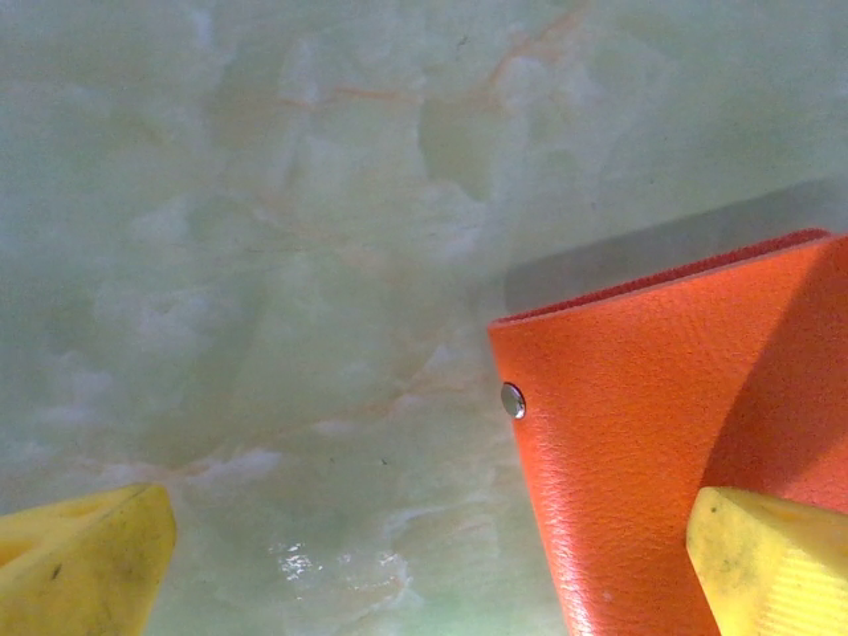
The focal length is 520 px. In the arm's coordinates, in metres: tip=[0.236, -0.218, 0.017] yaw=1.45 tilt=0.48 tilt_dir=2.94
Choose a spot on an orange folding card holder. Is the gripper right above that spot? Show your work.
Orange folding card holder: at (681, 380)
Where the gripper would land: (428, 468)
Offset right in the picture ≈ 0.043 m
Offset up in the picture ≈ 0.019 m
Picture right, in the arm's axes = (cos(yaw), sin(yaw)) = (cos(1.45), sin(1.45)) = (0.121, 0.993)
Picture up, in the arm's axes = (-sin(yaw), cos(yaw)) = (-0.993, 0.121)
Move = offset right × picture right + offset up × picture up = 0.043 × (0.121, 0.993) + 0.019 × (-0.993, 0.121) = (-0.014, 0.045) m
Target = tip + move = (0.236, -0.218) + (-0.014, 0.045) = (0.222, -0.173) m
Length of the move = √((-0.014)² + 0.045²) = 0.047 m
Lined up (within 0.02 m)? 0.047 ≥ 0.02, so no
